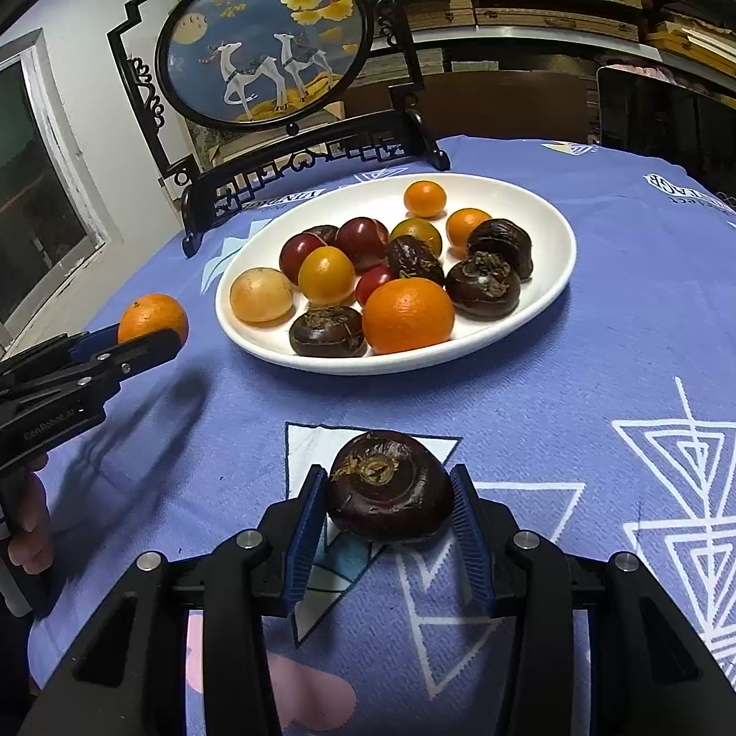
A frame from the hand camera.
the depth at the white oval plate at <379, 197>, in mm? 307 mm
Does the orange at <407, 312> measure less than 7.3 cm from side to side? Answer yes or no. yes
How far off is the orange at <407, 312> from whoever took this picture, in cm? 15.0 cm
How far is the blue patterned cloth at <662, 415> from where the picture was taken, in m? 0.135 m
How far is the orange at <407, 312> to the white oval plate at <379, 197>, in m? 0.219 m
